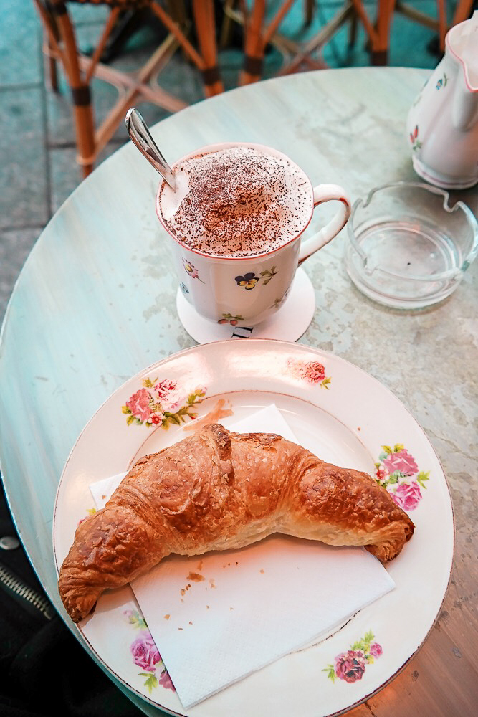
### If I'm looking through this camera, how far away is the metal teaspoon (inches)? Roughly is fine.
~17 inches

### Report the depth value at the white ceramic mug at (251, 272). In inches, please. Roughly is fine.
~17 inches

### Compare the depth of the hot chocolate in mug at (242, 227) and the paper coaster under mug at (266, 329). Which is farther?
the paper coaster under mug

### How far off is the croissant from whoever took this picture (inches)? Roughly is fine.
~16 inches

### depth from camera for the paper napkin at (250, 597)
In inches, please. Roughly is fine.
~16 inches

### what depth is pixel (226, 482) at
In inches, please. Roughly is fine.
~16 inches

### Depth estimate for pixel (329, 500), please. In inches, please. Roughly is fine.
~16 inches

